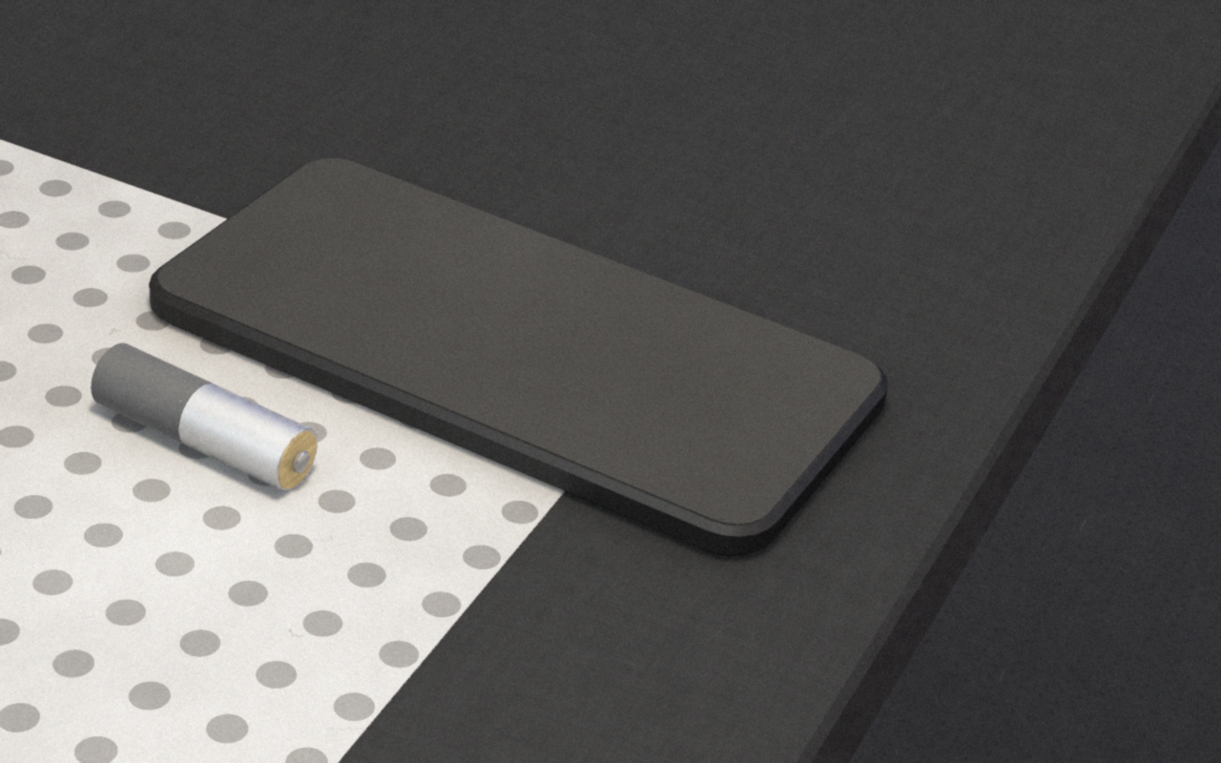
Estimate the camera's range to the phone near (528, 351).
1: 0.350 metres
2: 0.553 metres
2
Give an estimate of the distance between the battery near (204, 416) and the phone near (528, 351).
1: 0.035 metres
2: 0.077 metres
2
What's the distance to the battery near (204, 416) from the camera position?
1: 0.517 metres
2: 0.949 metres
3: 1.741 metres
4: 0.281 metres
1
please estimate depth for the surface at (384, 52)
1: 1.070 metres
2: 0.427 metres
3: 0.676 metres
3
